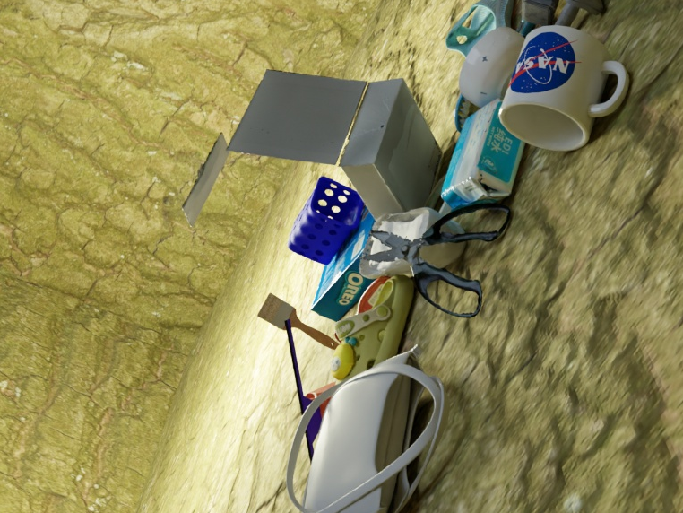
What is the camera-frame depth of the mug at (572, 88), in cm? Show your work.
Opposite edges: (584, 32), (542, 149)
Physical span across the view ≈ 12.2 cm
Span in pixels = √((584 - 542)² + (149 - 32)²) = 124 px
Focal length ≈ 820 px
Distance = focal length · physical span / span in pixels = 820 · 12.2 / 124 = 80.7 cm
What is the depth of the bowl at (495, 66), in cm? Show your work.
Opposite edges: (509, 27), (474, 106)
Physical span across the view ≈ 10.7 cm
Span in pixels = √((509 - 474)² + (106 - 27)²) = 86 px
Distance = focal length · physical span / span in pixels = 820 · 10.7 / 86 = 102.0 cm
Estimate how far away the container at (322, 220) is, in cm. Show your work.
Opposite edges: (347, 186), (307, 258)
Physical span across the view ≈ 13.5 cm
Span in pixels = √((347 - 307)² + (258 - 186)²) = 82 px
Distance = focal length · physical span / span in pixels = 820 · 13.5 / 82 = 135.0 cm
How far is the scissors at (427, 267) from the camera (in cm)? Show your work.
Opposite edges: (370, 233), (504, 233)
Physical span across the view ≈ 15.2 cm
Span in pixels = 504 - 370 = 134 px
Distance = focal length · physical span / span in pixels = 820 · 15.2 / 134 = 93.0 cm
